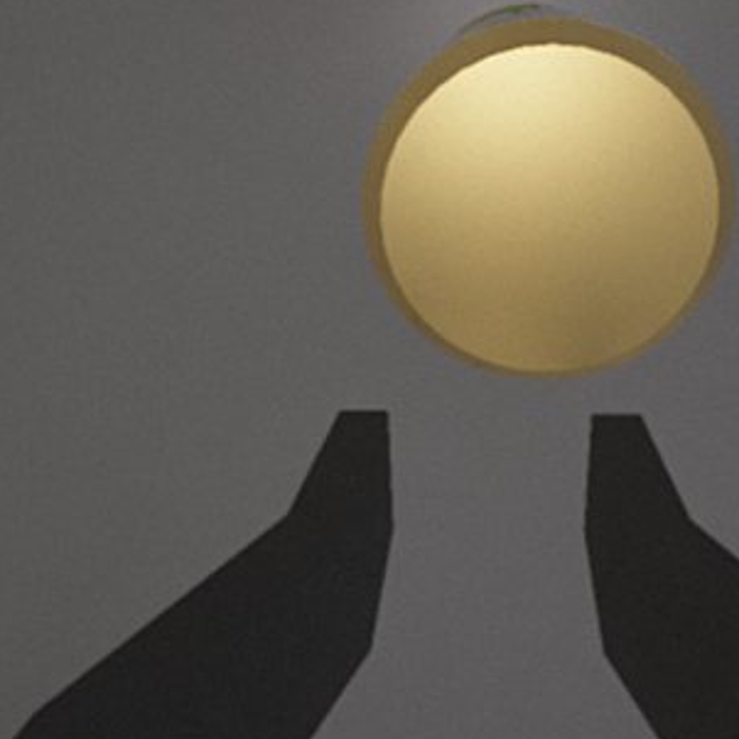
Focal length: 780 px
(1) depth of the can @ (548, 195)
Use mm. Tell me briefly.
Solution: Approximately 127 millimeters.
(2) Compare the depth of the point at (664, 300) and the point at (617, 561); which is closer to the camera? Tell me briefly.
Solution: The point at (617, 561) is in front.
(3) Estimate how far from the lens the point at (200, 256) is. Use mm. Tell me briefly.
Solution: Its depth is about 277 millimeters.
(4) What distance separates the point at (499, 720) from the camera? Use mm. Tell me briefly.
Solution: Roughly 357 millimeters.
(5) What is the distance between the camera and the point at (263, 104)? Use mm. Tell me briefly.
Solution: 249 millimeters from the camera.
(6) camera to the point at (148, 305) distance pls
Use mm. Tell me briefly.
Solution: Around 289 millimeters.
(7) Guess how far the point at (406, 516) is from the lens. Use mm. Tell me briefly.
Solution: The point at (406, 516) sits about 314 millimeters away.
